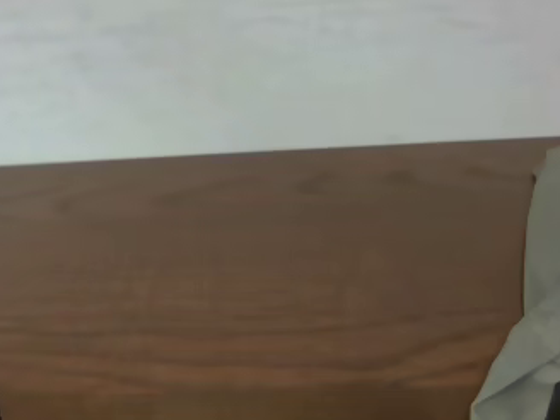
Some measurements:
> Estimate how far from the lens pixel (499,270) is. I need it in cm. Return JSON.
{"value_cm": 40.2}
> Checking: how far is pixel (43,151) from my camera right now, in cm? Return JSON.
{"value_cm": 62.2}
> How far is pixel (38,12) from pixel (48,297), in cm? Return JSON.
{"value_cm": 30.8}
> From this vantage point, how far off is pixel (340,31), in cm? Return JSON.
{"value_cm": 54.7}
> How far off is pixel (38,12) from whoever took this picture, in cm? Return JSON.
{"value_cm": 55.1}
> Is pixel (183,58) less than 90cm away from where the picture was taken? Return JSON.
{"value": true}
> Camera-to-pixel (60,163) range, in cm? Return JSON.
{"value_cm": 62.5}
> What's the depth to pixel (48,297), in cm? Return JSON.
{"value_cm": 40.5}
